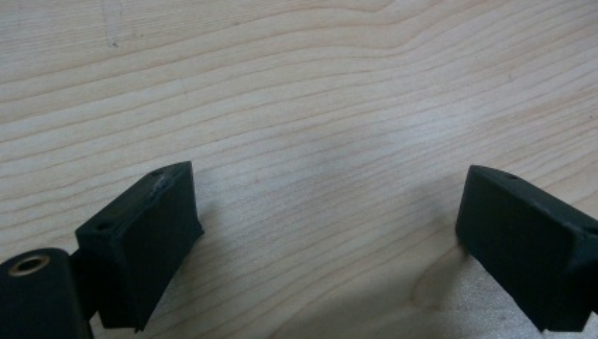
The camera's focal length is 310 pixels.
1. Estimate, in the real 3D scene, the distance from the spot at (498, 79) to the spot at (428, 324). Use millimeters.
The Euclidean distance from the spot at (498, 79) to the spot at (428, 324) measures 103 mm.
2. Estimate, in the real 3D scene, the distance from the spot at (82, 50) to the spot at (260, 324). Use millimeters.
The Euclidean distance from the spot at (82, 50) to the spot at (260, 324) measures 138 mm.
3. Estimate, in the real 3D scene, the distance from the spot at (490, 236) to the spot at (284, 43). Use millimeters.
The Euclidean distance from the spot at (490, 236) to the spot at (284, 43) measures 110 mm.
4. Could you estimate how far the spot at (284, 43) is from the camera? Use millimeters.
Relative to the camera, the spot at (284, 43) sits at a depth of 137 mm.
